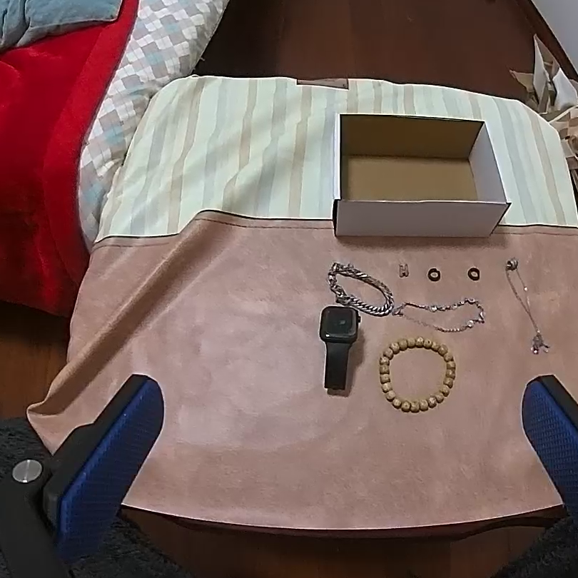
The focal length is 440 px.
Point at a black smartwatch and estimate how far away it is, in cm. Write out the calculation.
Pixel: (340, 340)
Edges: (331, 394), (341, 305)
Apparent size = √((341 - 331)² + (394 - 305)²) = 90 px
Actual size ≈ 8.4 cm
Depth = focal length × actual size / apparent size = 440 × 8.4 / 90 = 41.1 cm
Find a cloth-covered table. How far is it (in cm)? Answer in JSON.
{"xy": [207, 336], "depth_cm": 42.3}
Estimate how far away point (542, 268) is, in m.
0.475
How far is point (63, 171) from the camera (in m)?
0.469
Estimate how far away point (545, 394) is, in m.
0.100
